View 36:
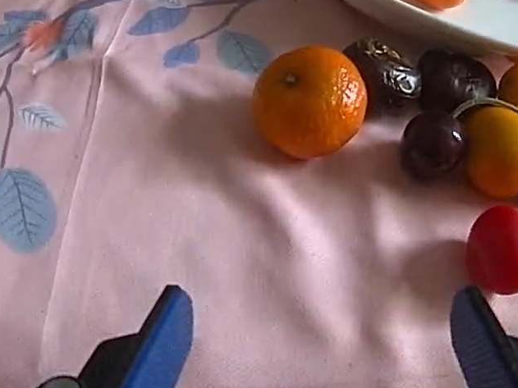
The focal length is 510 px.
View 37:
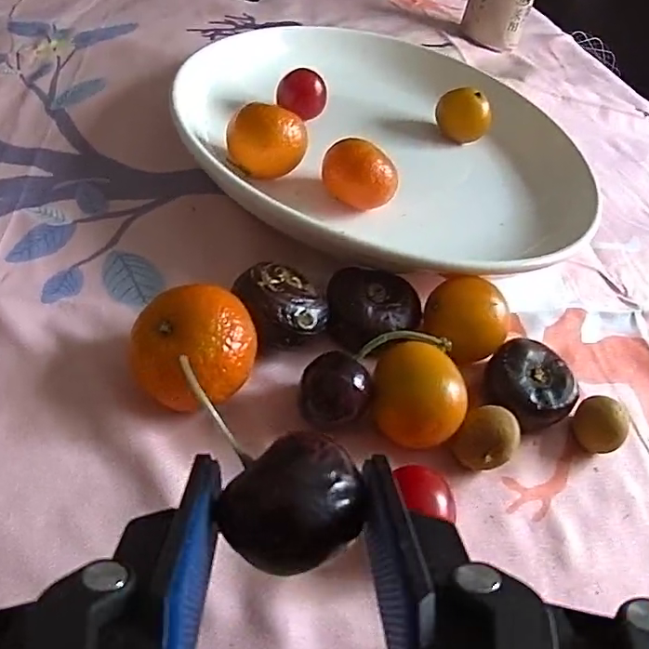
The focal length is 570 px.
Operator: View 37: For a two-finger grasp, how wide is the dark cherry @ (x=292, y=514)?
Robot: 30 mm
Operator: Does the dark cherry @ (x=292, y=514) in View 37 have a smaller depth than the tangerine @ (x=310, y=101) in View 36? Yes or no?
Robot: Yes
